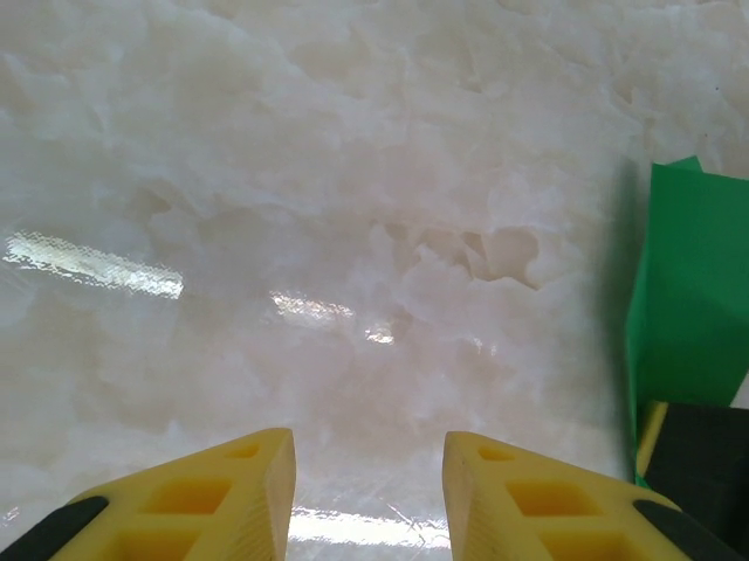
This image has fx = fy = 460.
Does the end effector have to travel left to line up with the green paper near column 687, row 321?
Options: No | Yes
No
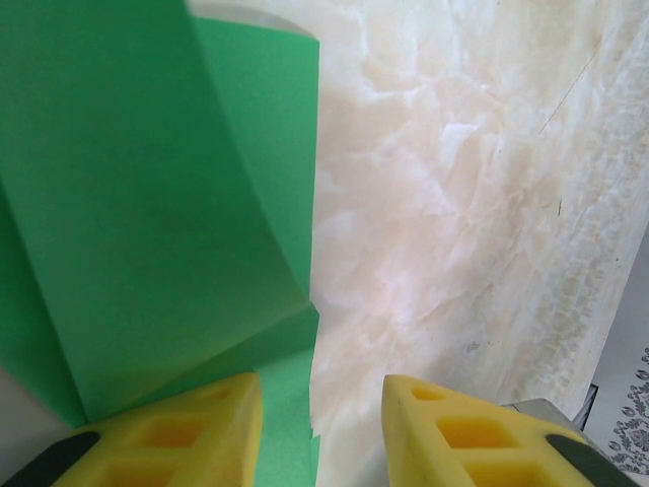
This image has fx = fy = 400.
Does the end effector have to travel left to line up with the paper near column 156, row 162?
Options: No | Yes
Yes
